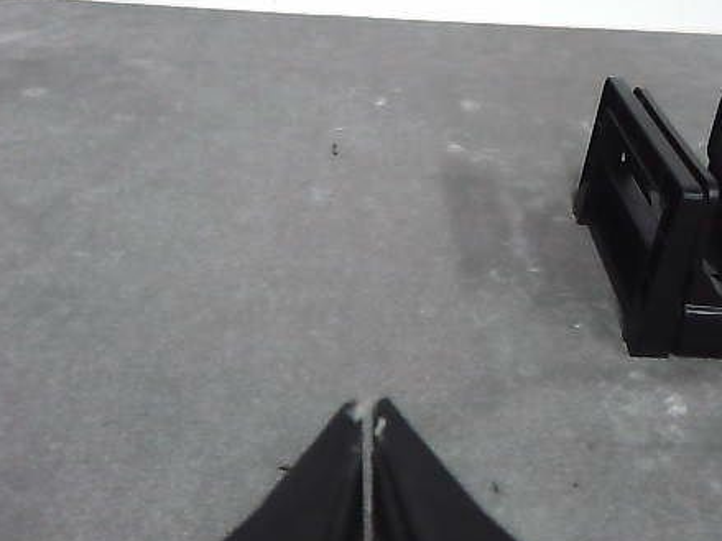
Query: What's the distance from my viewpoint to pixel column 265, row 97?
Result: Somewhere near 52.3 centimeters.
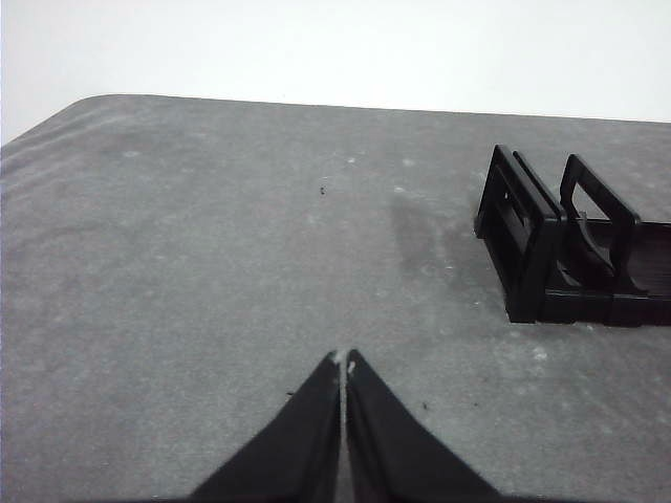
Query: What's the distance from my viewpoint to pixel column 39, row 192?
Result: Somewhere near 43.3 centimeters.
